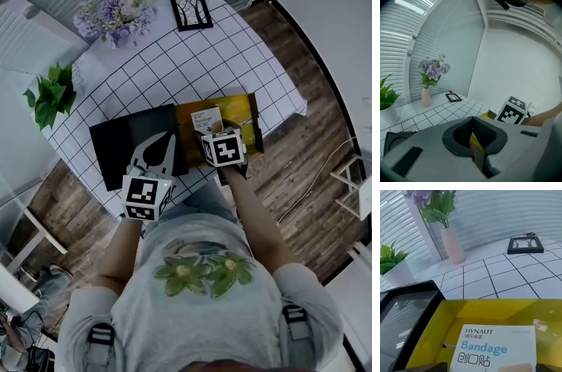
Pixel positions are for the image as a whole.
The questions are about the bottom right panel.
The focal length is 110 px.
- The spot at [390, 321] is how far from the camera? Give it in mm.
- 150 mm.
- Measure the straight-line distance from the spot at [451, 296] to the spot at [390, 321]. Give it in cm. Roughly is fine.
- 14 cm.
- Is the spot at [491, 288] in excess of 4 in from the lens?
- Yes.
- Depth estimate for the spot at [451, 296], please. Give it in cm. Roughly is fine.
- 25 cm.
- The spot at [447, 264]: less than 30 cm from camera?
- No.
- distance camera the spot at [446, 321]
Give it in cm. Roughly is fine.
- 16 cm.
